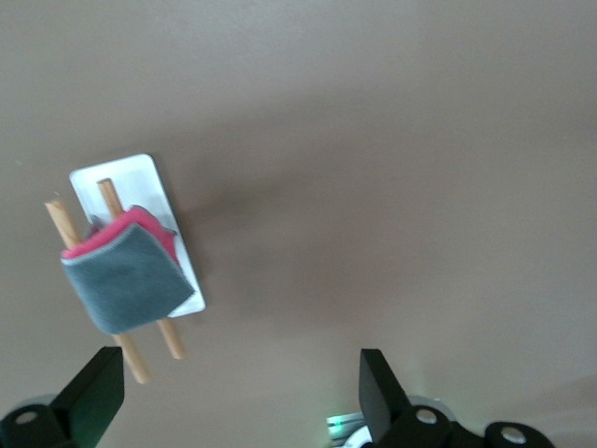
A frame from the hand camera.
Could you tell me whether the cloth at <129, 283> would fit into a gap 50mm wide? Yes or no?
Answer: no
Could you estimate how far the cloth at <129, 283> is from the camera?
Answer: 42.0cm
